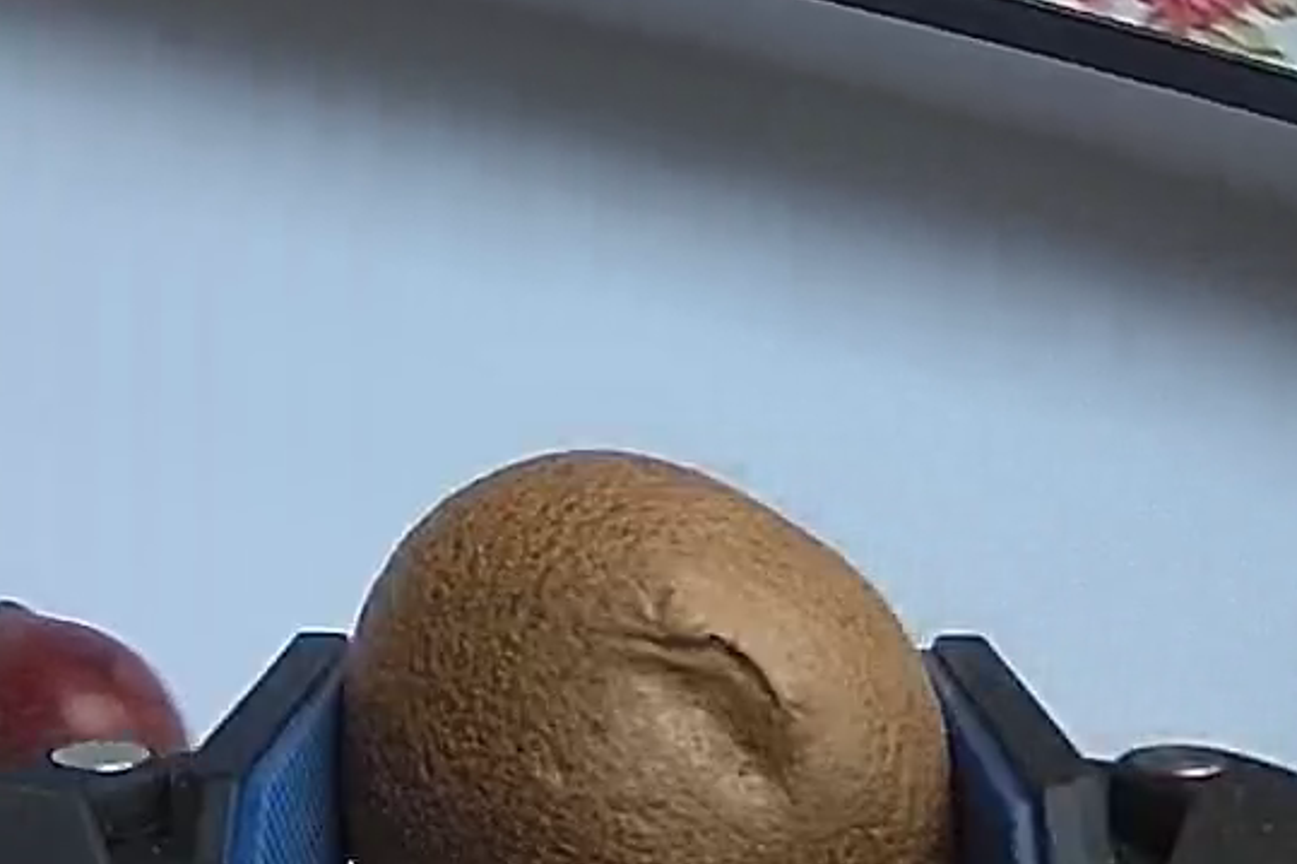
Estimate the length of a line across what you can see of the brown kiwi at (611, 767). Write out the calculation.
Actual size: about 4.2 cm
Edges: (342, 767), (946, 767)
Size in the image = 946 - 342 = 604 px
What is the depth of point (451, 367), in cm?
25.9
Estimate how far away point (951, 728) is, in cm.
12.4
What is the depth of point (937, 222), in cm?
26.9
